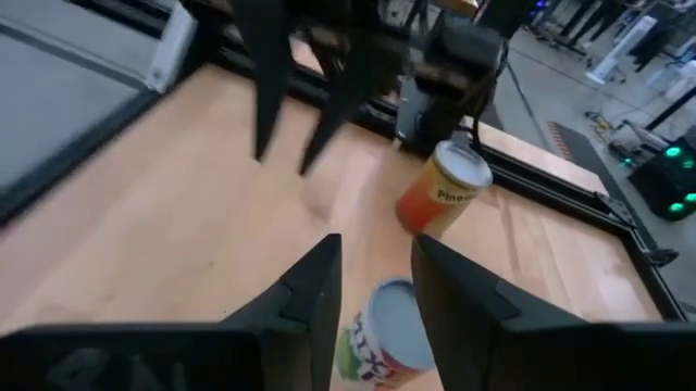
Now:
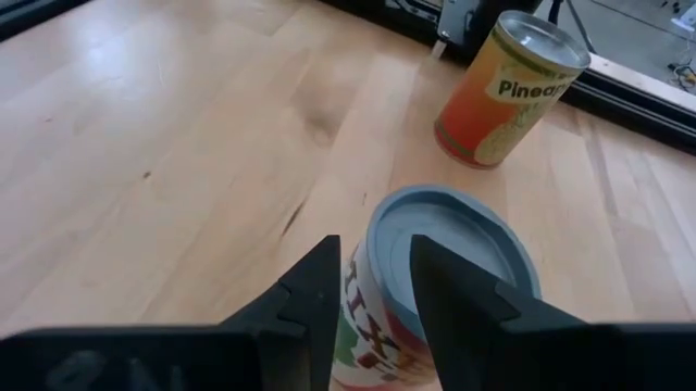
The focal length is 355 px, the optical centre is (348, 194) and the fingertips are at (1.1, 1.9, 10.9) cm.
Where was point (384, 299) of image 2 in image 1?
[379, 343]
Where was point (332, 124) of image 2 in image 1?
[325, 213]
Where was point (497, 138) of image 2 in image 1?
[437, 222]
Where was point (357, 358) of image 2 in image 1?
[360, 375]
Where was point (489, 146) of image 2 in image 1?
[432, 226]
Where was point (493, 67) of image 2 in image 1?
[432, 181]
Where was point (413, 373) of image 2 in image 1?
[393, 379]
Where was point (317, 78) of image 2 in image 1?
[311, 175]
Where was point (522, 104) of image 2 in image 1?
[452, 204]
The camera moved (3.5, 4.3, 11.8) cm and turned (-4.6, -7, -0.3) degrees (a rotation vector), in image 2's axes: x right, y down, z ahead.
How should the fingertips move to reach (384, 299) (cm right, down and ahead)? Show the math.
Same point in image 1: (379, 343)
Lens distortion: small
With the camera's turn undone = (379, 343) rotated by (4.6, 7, 0.3) degrees = (421, 313)
Shift in x = 421 - 384 = 37 px
Pixels from centre = 421 - 348 = 73 px
Depth = (focal length * move right - pixels from centre * move ahead) / shift = (355 * 3.5 - 73 * 11.8) / 37 = (1242.5 - 861.4) / 37 = 381.1 / 37 = 10.3 cm
Right of the camera = (x - centre x) * depth / focal length = (384 - 348) * 10.3 / 355 = 1.0 cm
Down from the camera = (y - centre y) * depth / focal length = (299 - 194) * 10.3 / 355 = 3.0 cm
Offset = (right, down, depth) - fingertips = (1.0, 3.0, 10.3) - (1.1, 1.9, 10.9) = (-0.1, 1.1, -0.6) cm
Would the fingertips close on that exact spot? yes
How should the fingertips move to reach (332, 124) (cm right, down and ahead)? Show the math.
Same point in image 1: (325, 213)
Lens distortion: small
With the camera's turn undone = (325, 213) rotated by (4.6, 7, 0.3) degrees = (368, 184)
Shift in y = 184 - 124 = 60 px
Pixels from centre = 184 - 194 = -10 px
Depth = (focal length * move down - pixels from centre * move ahead) / shift = (355 * 4.3 - (-10) * 11.8) / 60 = (1526.5 - (-118)) / 60 = 1644.5 / 60 = 27.4 cm
Right of the camera = (x - centre x) * depth / focal length = (332 - 348) * 27.4 / 355 = -1.2 cm
Down from the camera = (y - centre y) * depth / focal length = (124 - 194) * 27.4 / 355 = -5.4 cm
Offset = (right, down, depth) - fingertips = (-1.2, -5.4, 27.4) - (1.1, 1.9, 10.9) = (-2.3, -7.3, 16.5) cm
Would the fingertips close on that exact spot? no
